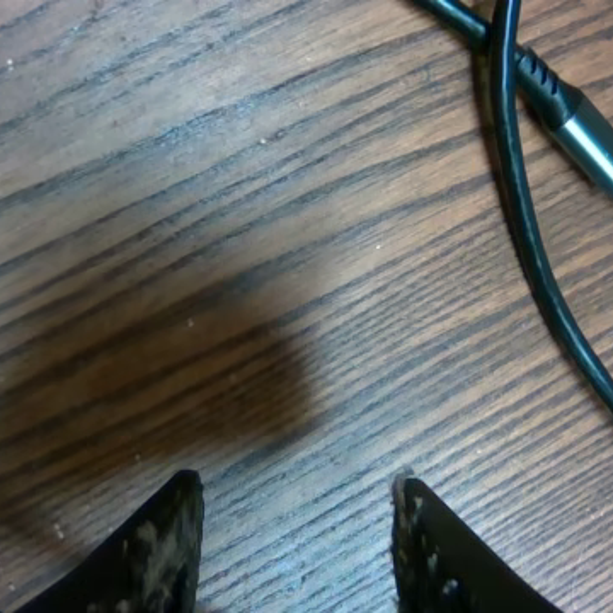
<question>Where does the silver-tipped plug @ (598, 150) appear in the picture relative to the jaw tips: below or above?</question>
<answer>above</answer>
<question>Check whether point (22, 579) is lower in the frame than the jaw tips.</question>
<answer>yes</answer>
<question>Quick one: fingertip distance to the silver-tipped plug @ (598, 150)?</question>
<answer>9.3 cm</answer>
